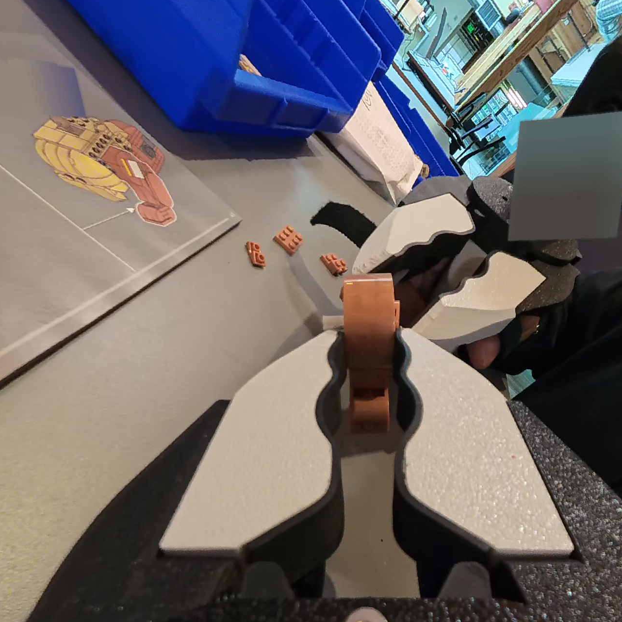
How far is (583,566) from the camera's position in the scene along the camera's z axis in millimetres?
49

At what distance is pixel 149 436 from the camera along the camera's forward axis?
143 mm

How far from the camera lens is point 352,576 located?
150 millimetres

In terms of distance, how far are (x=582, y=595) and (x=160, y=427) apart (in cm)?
13.8

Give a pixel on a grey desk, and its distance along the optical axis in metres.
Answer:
[57, 430], 0.130 metres

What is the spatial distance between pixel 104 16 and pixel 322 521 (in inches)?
12.55

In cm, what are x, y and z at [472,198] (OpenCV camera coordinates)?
(9.3, -6.1, 21.9)

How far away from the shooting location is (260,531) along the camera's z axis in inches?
2.43

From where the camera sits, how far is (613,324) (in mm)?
331

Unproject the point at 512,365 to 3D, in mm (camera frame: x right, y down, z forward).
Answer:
(203, 56, 357)

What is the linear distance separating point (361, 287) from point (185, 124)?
8.32 inches

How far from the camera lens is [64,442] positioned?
128 mm

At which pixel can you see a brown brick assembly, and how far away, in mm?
(369, 329), 122 mm

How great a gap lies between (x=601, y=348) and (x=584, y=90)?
0.219m

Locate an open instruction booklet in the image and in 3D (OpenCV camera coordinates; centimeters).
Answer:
[57,213], at (-9.7, -3.5, 18.1)

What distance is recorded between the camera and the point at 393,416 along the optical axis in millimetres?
238

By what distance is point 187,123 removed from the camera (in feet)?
0.928
